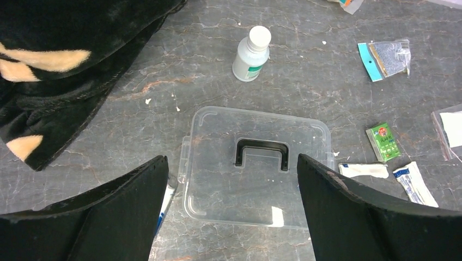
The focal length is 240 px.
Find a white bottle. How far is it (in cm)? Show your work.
Pixel: (252, 55)
Endpoints: (238, 49), (267, 58)
Size in the image = √((267 - 238)² + (58 - 49)²) = 30 px
True size ≈ 4.3 cm
Depth = focal length × true size / size in the image = 240 × 4.3 / 30 = 34.4 cm
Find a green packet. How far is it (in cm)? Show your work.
Pixel: (387, 151)
Endpoints: (376, 126), (390, 159)
Size in the image = √((390 - 376)² + (159 - 126)²) = 36 px
True size ≈ 5.7 cm
Depth = focal length × true size / size in the image = 240 × 5.7 / 36 = 38.0 cm
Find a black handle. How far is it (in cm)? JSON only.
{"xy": [244, 143], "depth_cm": 34.6}
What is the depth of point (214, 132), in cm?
36.8
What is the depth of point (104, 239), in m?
0.076
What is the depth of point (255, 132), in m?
0.377
